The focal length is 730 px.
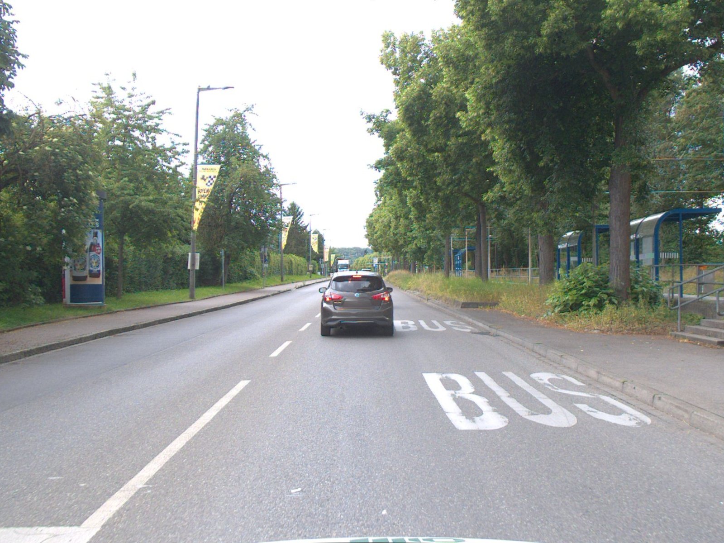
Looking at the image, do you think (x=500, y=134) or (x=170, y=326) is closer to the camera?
(x=500, y=134)

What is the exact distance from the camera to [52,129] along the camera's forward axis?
22.4 metres

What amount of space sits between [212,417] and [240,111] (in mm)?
53996

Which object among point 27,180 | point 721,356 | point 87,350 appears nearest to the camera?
point 721,356

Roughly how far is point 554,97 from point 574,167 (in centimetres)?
201

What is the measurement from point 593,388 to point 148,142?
2517 cm

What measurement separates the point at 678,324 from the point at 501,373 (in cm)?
802

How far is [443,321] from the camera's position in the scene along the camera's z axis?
22701 millimetres

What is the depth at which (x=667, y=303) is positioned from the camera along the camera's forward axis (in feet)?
62.5

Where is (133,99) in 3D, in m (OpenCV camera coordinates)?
(-9.49, -6.81, 30.46)

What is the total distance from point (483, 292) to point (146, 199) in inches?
538

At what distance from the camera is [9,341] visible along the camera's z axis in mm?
16589

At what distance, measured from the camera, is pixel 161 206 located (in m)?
31.0

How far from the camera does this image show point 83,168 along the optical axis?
2230 centimetres

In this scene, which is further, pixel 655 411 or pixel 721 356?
pixel 721 356

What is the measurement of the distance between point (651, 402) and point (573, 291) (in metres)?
10.8

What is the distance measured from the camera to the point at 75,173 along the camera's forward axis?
21.9 meters

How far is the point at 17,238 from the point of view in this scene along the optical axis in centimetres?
2321

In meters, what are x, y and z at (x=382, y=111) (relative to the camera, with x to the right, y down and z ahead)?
(0.87, -6.55, 31.25)

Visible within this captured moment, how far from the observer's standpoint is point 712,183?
138ft

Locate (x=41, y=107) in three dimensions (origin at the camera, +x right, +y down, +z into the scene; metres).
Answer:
(-9.73, -4.76, 22.23)

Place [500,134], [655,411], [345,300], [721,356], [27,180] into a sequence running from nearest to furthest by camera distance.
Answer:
[655,411]
[721,356]
[345,300]
[500,134]
[27,180]

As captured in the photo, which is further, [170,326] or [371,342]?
[170,326]
